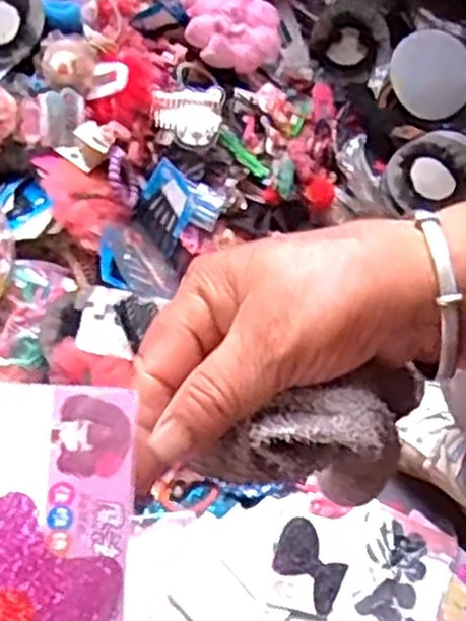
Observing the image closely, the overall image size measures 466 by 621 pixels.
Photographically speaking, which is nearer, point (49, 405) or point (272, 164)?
point (49, 405)

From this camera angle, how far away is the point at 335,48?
96.6 cm

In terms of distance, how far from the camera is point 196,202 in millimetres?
816

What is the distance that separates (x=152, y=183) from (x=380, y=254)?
588 millimetres

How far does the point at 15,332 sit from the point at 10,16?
0.316 meters

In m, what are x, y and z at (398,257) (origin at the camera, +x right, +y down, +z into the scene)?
(0.057, -0.018, 0.274)

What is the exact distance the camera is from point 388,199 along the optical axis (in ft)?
2.719

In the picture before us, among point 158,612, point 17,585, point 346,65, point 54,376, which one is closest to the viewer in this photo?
point 17,585

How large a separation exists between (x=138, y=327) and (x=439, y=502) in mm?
335

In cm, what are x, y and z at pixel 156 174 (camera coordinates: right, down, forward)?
(-7.7, -13.8, 82.6)

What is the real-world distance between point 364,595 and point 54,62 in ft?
1.927

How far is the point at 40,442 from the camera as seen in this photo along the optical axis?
0.870 ft

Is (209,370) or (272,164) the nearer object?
(209,370)

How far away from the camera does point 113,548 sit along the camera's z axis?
266mm

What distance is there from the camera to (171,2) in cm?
88.0

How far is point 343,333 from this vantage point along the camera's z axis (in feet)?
0.876

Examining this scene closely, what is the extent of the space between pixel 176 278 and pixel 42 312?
14.4cm

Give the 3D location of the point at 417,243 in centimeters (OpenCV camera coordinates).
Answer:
(6.5, -2.4, 27.9)

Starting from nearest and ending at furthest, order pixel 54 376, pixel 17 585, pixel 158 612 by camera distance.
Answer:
1. pixel 17 585
2. pixel 158 612
3. pixel 54 376

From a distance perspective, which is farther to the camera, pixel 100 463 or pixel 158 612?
pixel 158 612

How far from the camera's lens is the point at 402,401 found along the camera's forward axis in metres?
0.352

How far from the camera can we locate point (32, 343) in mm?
772

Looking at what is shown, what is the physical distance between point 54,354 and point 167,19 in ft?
1.271
